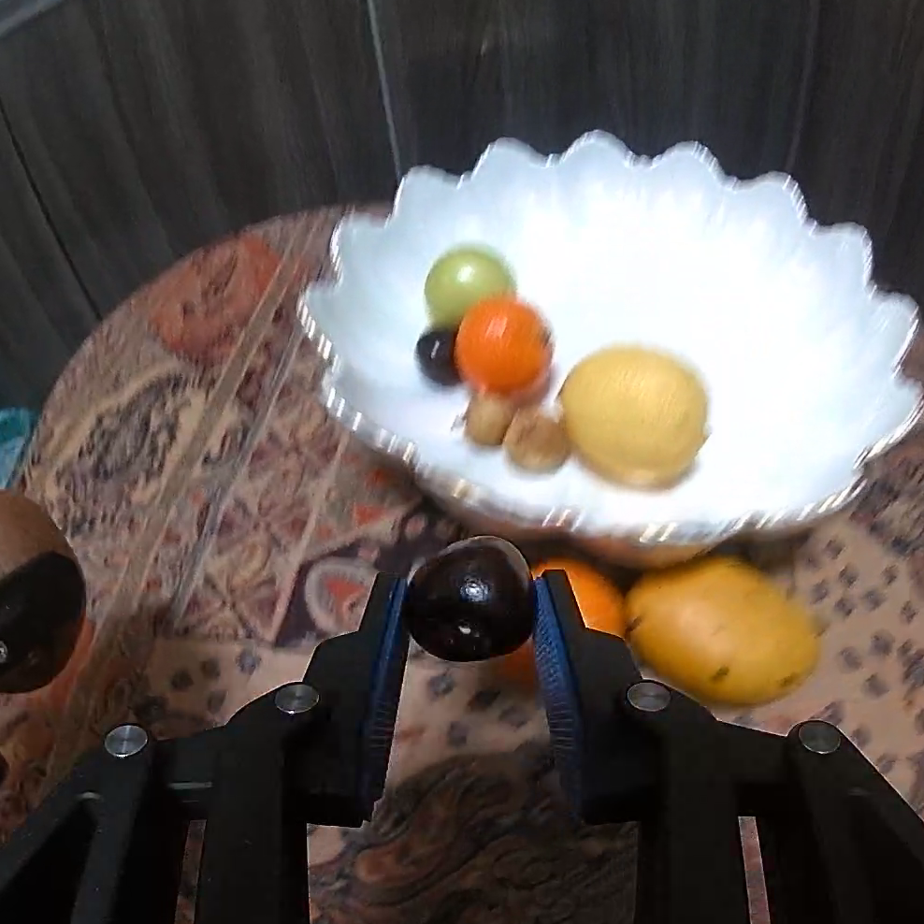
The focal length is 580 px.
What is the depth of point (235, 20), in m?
0.377
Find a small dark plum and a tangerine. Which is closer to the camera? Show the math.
Small dark plum: pixel (470, 599), depth ≈ 11.2 cm
Tangerine: pixel (503, 343), depth ≈ 24.6 cm
Depths: 11.2 < 24.6
Closer to the camera: small dark plum
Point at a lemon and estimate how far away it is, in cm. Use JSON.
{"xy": [634, 411], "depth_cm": 20.7}
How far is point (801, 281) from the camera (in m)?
0.269
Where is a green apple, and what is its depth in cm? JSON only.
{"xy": [468, 282], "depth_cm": 27.4}
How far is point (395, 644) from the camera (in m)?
0.097
